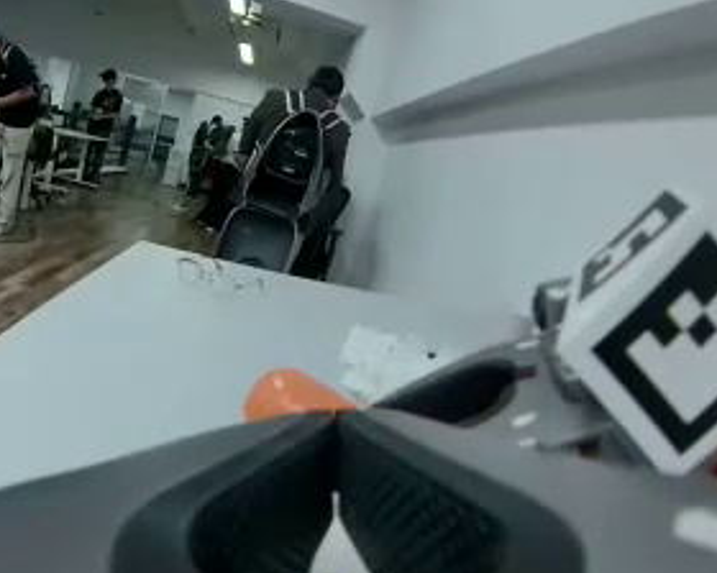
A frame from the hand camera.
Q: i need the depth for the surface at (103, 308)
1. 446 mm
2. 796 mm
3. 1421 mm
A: 1
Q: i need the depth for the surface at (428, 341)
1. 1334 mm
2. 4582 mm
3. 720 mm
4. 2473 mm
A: 3
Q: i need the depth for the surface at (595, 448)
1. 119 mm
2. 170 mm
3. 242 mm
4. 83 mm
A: 1
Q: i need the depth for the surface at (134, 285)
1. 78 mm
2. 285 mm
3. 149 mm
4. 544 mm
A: 4
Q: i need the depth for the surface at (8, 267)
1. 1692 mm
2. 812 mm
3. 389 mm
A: 1
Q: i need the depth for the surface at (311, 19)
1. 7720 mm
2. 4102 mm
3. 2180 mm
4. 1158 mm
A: 3
